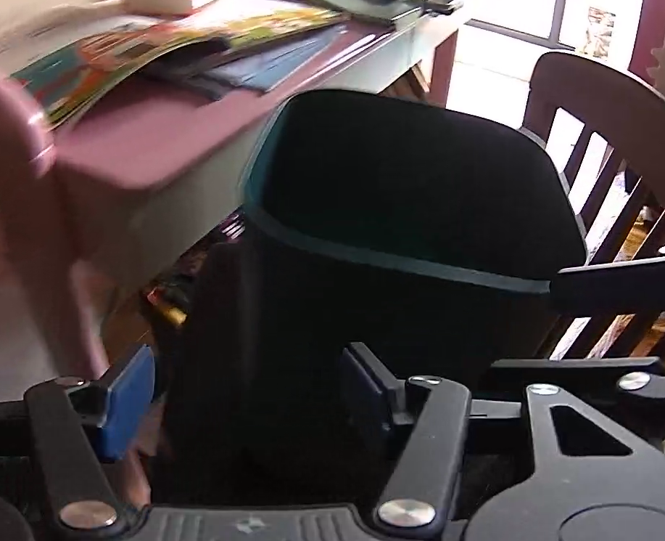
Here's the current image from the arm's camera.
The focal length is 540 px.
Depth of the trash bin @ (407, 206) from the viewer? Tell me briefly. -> Along the camera's viewing axis, the trash bin @ (407, 206) is 49.2 centimetres out.
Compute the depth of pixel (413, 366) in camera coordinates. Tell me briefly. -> Seen from the camera, pixel (413, 366) lies at a depth of 32.5 centimetres.
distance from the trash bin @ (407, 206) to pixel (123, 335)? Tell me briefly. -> The vector from the trash bin @ (407, 206) to pixel (123, 335) has a length of 59.4 centimetres.
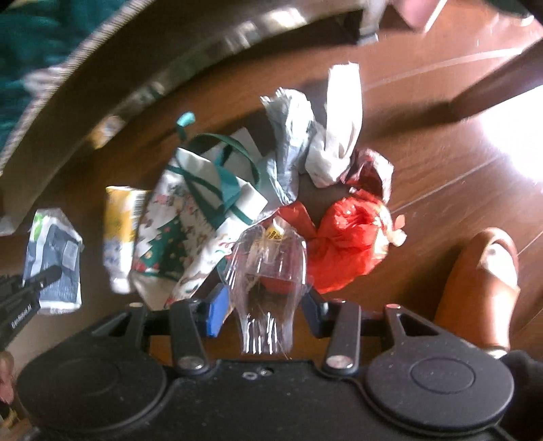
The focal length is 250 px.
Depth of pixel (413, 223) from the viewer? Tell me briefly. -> Along the camera's viewing axis, pixel (413, 223) is 24.6 centimetres out.
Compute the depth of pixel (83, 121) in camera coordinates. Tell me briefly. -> Seen from the camera, pixel (83, 121) lies at a depth of 17.9 centimetres.
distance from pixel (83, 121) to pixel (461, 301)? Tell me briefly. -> The vector from pixel (83, 121) to pixel (461, 301) has a length of 42.6 centimetres.
